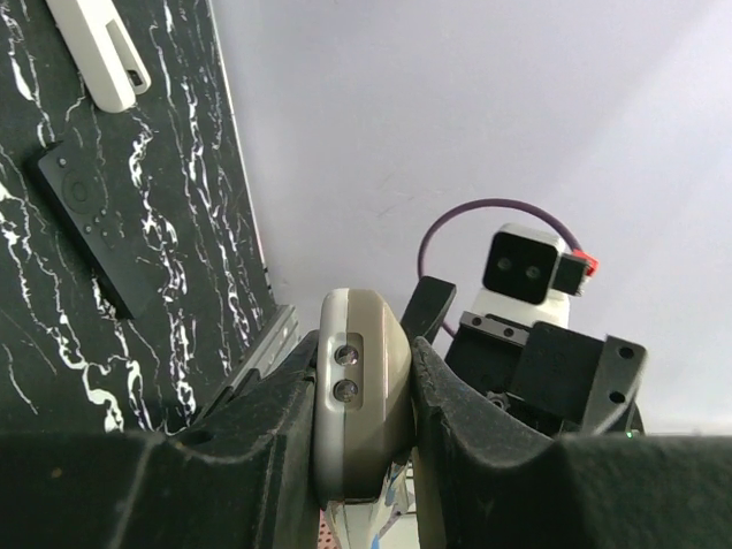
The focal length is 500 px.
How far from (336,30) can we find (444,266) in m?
0.38

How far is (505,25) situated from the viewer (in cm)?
64.8

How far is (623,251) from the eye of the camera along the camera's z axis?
28.83 inches

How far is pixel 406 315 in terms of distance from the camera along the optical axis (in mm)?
280

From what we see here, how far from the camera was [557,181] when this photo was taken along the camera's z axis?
708 mm

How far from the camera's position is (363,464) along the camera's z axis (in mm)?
99

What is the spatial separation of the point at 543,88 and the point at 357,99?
0.26 m

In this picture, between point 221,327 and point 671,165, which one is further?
point 671,165

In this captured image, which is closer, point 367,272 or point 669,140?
point 669,140

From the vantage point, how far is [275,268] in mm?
836

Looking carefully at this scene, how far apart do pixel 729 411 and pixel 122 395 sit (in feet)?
2.98

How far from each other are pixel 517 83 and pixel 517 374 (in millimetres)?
523

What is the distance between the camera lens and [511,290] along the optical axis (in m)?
0.31

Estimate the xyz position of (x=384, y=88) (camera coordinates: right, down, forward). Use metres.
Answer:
(0.027, -0.263, 0.702)

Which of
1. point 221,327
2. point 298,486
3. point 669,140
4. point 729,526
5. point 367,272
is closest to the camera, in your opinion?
point 729,526

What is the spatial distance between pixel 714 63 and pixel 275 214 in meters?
0.64

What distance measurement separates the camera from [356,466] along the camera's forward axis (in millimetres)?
99

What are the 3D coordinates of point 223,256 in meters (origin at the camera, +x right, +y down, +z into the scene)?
(-0.178, -0.023, 0.630)

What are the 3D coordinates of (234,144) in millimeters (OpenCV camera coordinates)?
(-180, -178, 687)

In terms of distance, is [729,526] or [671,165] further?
[671,165]

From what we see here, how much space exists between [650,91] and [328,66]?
0.43m

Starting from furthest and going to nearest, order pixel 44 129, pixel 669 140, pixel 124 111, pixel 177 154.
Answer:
pixel 669 140 > pixel 177 154 > pixel 124 111 > pixel 44 129

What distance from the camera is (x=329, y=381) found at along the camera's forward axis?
0.11m
